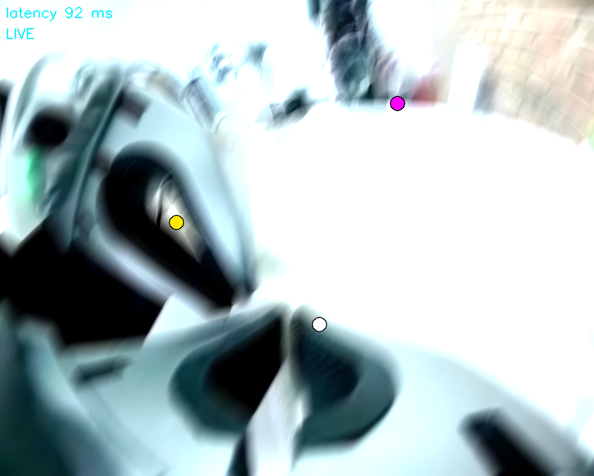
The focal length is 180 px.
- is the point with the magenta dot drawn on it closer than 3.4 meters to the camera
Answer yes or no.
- Yes.
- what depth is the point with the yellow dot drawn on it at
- 1.571 meters.
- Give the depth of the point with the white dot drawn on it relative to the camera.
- 0.097 meters.
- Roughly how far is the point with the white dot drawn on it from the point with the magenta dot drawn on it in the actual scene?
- 2.411 meters.
